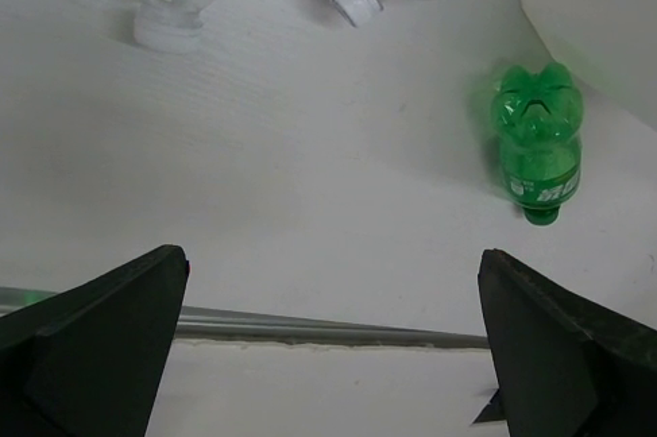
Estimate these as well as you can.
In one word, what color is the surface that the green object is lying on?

White

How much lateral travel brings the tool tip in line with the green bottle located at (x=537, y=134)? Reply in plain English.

The left/right displacement of the green bottle located at (x=537, y=134) relative to the tool tip is 133 millimeters to the right.

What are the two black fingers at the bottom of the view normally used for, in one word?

Gripping

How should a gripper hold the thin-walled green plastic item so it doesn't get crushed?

Grip it gently

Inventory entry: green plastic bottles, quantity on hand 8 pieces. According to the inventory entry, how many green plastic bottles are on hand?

8 pieces

